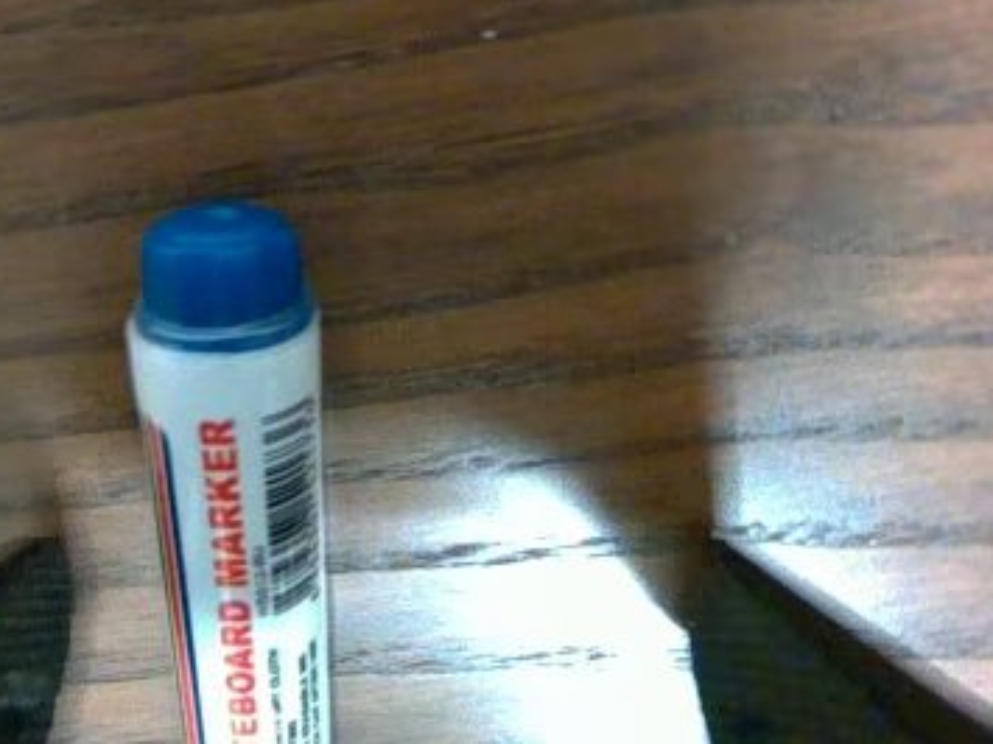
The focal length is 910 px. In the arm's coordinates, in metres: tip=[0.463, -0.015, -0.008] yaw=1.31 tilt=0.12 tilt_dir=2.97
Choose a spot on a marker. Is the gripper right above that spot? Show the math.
Marker: at (227, 518)
Going straight down, the gripper lands at: (363, 580)
Gap right in the picture ≈ -0.010 m
Gap up in the picture ≈ 0.019 m
Picture right, in the arm's axes = (cos(yaw), sin(yaw)) = (cos(1.31), sin(1.31)) = (0.258, 0.966)
Picture up, in the arm's axes = (-sin(yaw), cos(yaw)) = (-0.966, 0.258)
Move = gap right · picture right + gap up · picture up = -0.010 · (0.258, 0.966) + 0.019 · (-0.966, 0.258) = (-0.021, -0.005) m
Goal = tip + move = (0.463, -0.015) + (-0.021, -0.005) = (0.442, -0.020) m
Distance to move = √((-0.021)² + (-0.005)²) = 0.022 m
Lined up (within 0.02 m)? 0.022 ≥ 0.02, so no
